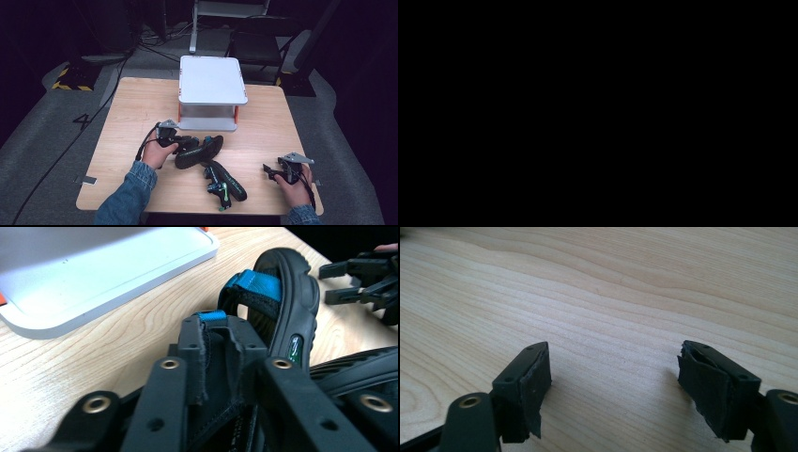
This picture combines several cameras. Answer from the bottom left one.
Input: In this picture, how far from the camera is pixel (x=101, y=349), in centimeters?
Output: approx. 14.7 cm
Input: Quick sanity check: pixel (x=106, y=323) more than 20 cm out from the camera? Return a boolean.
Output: false
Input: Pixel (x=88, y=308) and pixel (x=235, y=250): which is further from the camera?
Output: pixel (x=235, y=250)
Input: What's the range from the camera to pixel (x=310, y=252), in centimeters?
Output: approx. 41.9 cm
